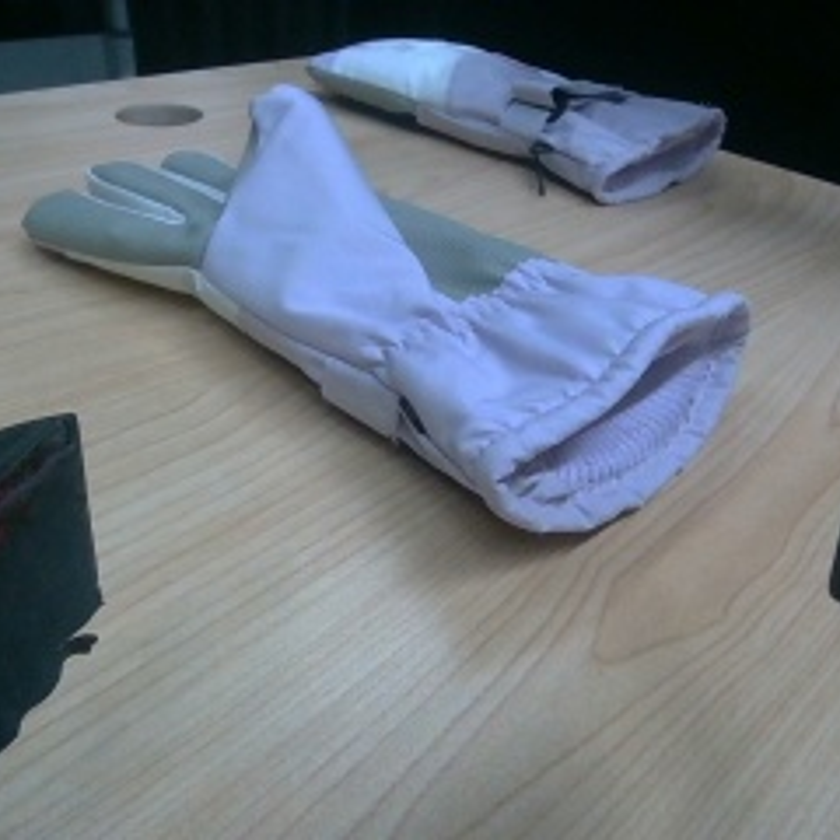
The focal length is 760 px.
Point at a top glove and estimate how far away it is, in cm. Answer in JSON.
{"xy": [621, 141], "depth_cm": 36.0}
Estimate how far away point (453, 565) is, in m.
0.173
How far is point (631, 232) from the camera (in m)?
0.342
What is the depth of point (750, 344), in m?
0.267
